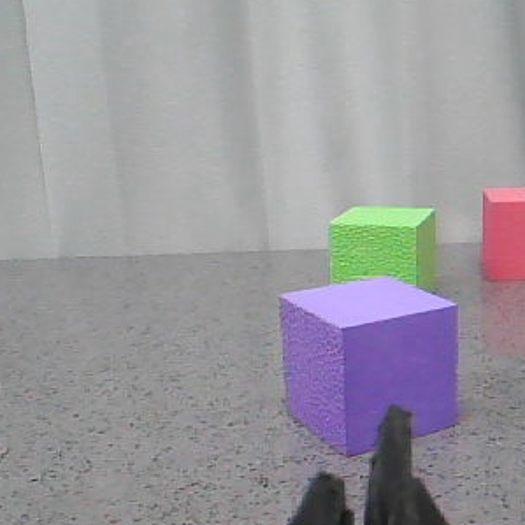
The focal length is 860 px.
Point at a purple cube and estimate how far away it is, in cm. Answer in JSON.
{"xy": [367, 343], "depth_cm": 35.9}
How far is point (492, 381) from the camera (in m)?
0.45
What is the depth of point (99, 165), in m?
0.72
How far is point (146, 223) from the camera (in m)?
0.74
